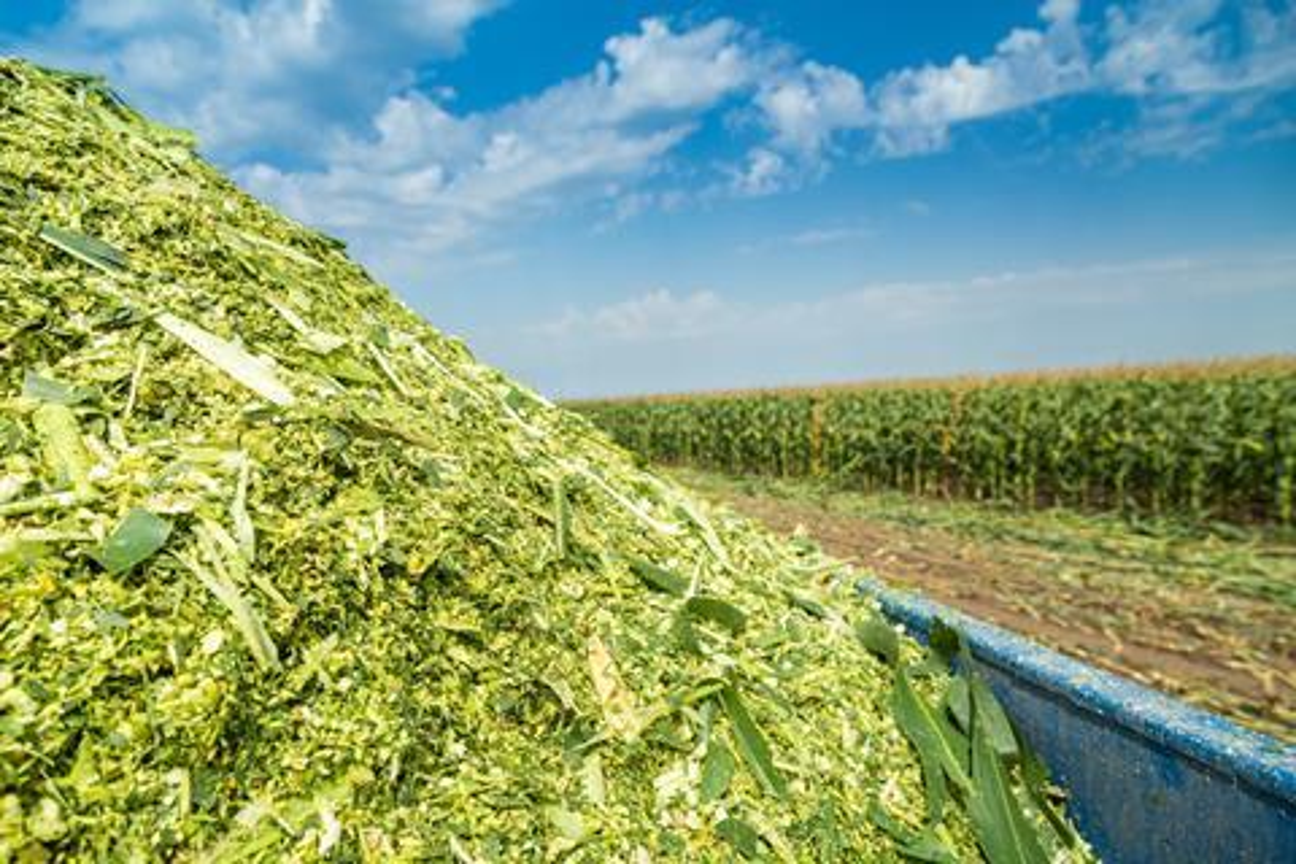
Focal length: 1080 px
The width across the green corn leaf fragment at pixel (228, 360) works out to 2.8 centimetres.
Lengthwise, the green corn leaf fragment at pixel (228, 360) comes in at around 15.0 centimetres.
